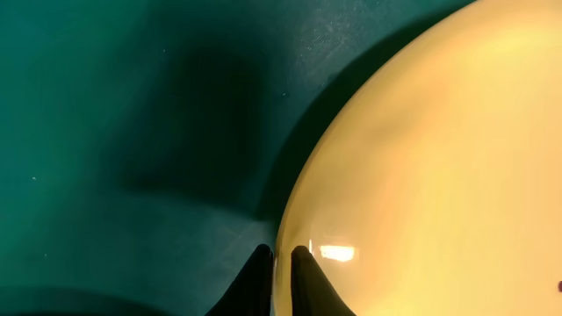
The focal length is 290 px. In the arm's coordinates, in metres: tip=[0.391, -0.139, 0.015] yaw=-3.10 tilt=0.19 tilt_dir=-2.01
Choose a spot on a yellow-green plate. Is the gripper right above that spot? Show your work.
Yellow-green plate: pixel (439, 175)
Going straight down, the gripper lands at: (276, 235)
Error right in the picture ≈ 0.064 m
Error up in the picture ≈ 0.022 m
Picture right, in the arm's axes = (cos(yaw), sin(yaw)) = (cos(-3.10), sin(-3.10)) = (-0.999, -0.042)
Picture up, in the arm's axes = (-sin(yaw), cos(yaw)) = (0.042, -0.999)
Move = error right * picture right + error up * picture up = 0.064 * (-0.999, -0.042) + 0.022 * (0.042, -0.999) = (-0.063, -0.025) m
Target = tip + move = (0.391, -0.139) + (-0.063, -0.025) = (0.328, -0.164) m
Distance to move = sqrt((-0.063)^2 + (-0.025)^2) = 0.068 m
Lined up (within 0.02 m)? 0.068 >= 0.02, so no
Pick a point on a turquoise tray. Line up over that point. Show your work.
Turquoise tray: pixel (104, 104)
Going straight down, the gripper lands at: (276, 235)
Error right in the picture ≈ -0.056 m
Error up in the picture ≈ 0.049 m
Picture right, in the arm's axes = (cos(yaw), sin(yaw)) = (cos(-3.10), sin(-3.10)) = (-0.999, -0.042)
Picture up, in the arm's axes = (-sin(yaw), cos(yaw)) = (0.042, -0.999)
Move = error right * picture right + error up * picture up = -0.056 * (-0.999, -0.042) + 0.049 * (0.042, -0.999) = (0.058, -0.047) m
Target = tip + move = (0.391, -0.139) + (0.058, -0.047) = (0.449, -0.186) m
Distance to move = sqrt(0.058^2 + (-0.047)^2) = 0.075 m
Lined up to begin with (within 0.02 m)? 0.075 >= 0.02, so no
